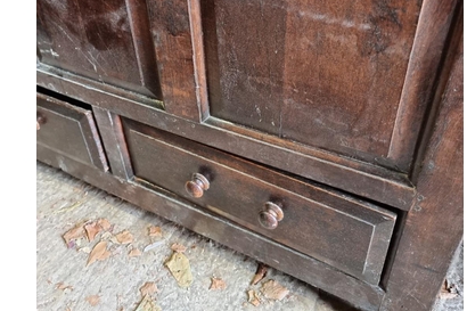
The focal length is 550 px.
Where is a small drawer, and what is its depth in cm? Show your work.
Location: (267, 202)
Opposite edges: (128, 142), (385, 252)
Apparent size = sqrt((385 - 128)**2 + (252 - 142)**2) = 280 px
Real size ~ 44.8 cm
Distance = focal length * real size / apparent size = 550 * 44.8 / 280 = 88.0 cm
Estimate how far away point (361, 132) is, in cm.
73.2
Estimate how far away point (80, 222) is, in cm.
116.0
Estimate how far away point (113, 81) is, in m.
0.909
